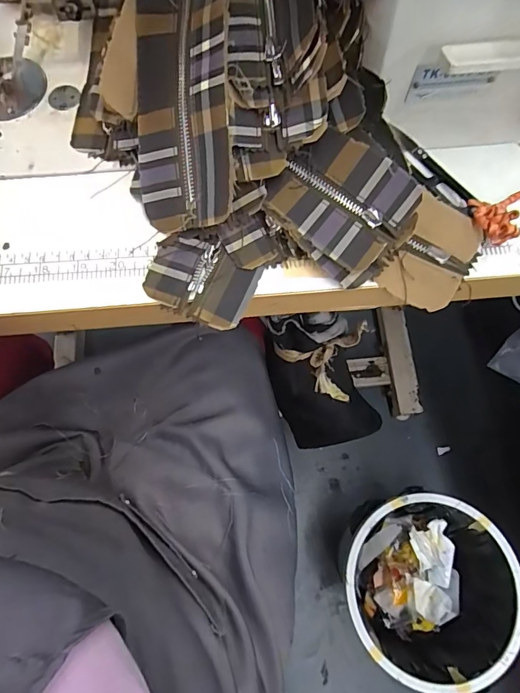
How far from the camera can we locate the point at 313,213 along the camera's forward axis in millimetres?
275

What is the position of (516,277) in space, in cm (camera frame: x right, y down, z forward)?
(17.1, -4.6, 28.5)

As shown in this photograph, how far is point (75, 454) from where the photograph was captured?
46.5 cm

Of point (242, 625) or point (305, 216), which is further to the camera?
point (242, 625)

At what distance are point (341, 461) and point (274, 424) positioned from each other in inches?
21.58

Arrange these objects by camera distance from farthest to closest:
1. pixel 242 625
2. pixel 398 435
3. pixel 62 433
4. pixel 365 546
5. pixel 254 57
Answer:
pixel 398 435
pixel 365 546
pixel 62 433
pixel 242 625
pixel 254 57

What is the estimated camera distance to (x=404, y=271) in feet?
0.916

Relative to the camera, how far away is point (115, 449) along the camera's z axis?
18.28 inches

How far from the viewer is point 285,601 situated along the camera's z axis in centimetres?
42.6

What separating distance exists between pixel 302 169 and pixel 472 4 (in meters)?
0.130

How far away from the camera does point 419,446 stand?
38.42 inches

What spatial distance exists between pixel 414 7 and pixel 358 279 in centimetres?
15.6

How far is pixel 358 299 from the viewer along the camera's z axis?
0.294 metres

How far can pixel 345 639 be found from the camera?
861 millimetres

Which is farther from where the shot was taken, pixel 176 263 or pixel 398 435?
pixel 398 435

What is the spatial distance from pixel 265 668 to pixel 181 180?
1.280 ft

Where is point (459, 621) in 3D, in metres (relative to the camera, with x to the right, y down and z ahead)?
(0.337, 0.465, 0.724)

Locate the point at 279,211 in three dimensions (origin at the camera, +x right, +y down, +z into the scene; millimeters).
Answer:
(12, -86, 272)

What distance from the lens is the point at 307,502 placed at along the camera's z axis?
0.962 meters

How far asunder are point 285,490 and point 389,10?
16.57 inches

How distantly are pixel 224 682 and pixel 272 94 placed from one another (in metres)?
0.394

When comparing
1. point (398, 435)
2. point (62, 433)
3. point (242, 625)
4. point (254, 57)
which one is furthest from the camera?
point (398, 435)
